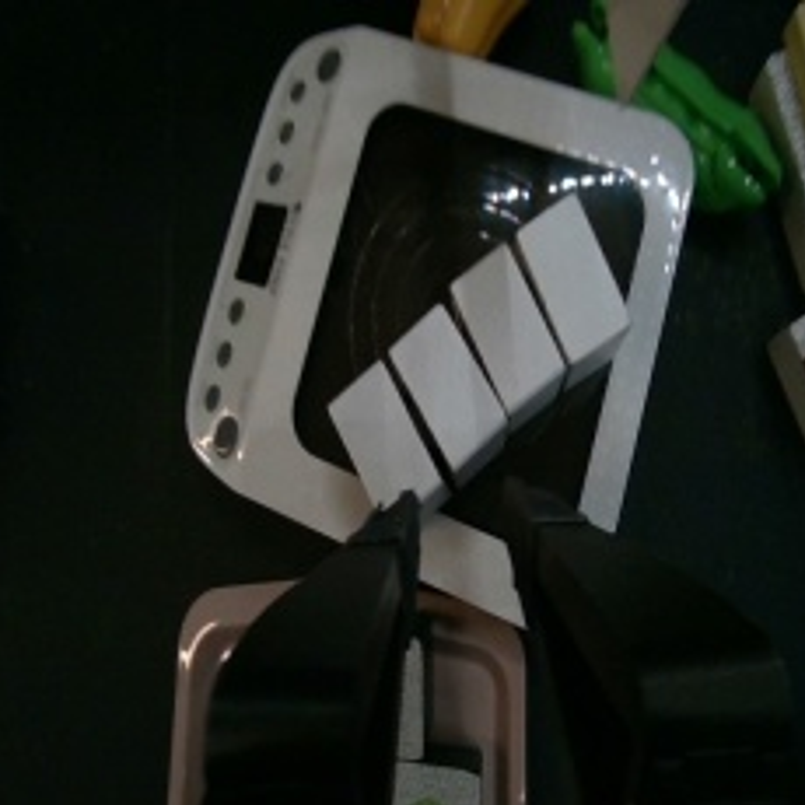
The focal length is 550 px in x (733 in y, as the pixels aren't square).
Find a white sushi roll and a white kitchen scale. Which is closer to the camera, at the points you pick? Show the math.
White sushi roll: at (495, 351), depth ≈ 17.0 cm
White kitchen scale: at (302, 211), depth ≈ 21.9 cm
Depths: 17.0 < 21.9
Closer: white sushi roll
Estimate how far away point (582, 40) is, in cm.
21.1
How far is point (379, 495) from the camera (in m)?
0.176
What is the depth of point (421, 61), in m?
0.217
